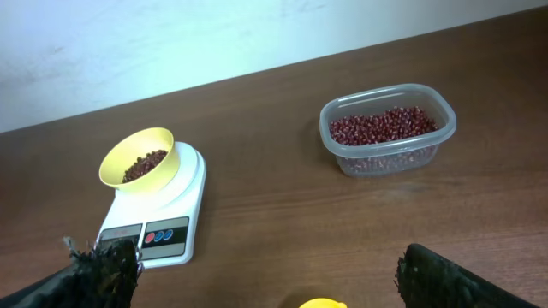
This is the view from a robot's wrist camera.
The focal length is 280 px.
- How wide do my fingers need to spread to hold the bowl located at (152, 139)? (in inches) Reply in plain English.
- The real width of the bowl located at (152, 139) is roughly 4.7 in.
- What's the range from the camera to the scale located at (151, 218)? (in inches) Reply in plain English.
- The camera is separated from the scale located at (151, 218) by 15.9 in.
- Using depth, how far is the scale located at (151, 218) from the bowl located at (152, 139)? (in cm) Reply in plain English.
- The segment joining the scale located at (151, 218) and the bowl located at (152, 139) has a length of 13.6 cm.
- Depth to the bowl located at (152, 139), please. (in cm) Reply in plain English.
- The depth of the bowl located at (152, 139) is 46.8 cm.
